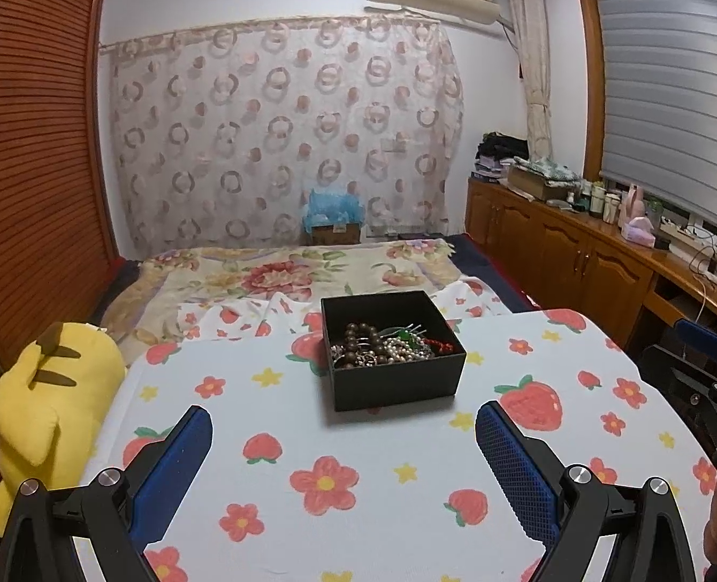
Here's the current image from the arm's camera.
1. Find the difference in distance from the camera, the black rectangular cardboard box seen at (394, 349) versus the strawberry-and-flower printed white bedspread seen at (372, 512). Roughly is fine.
Approximately 14 cm.
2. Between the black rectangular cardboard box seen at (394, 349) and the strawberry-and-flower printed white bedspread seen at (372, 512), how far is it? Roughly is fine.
Estimated: 18 cm.
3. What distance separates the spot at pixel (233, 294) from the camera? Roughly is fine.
I'd say 110 cm.
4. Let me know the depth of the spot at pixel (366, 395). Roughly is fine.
Approximately 30 cm.
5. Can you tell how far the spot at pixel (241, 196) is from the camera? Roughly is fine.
196 cm from the camera.
